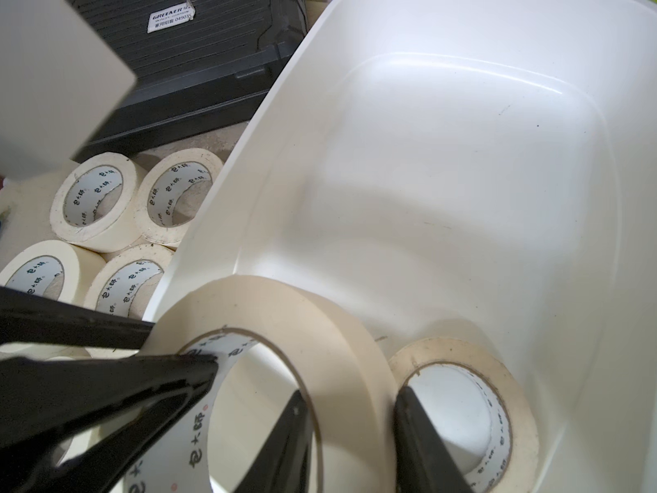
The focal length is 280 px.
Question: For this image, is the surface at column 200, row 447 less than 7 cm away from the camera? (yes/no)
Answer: No.

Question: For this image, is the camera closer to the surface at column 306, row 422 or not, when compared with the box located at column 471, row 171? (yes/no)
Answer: Yes.

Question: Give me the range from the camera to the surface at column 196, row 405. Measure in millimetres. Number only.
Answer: 133

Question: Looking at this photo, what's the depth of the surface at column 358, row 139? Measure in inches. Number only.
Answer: 13.4

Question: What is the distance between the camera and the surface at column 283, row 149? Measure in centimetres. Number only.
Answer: 30.2

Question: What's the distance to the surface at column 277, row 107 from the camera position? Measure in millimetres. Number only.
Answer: 276

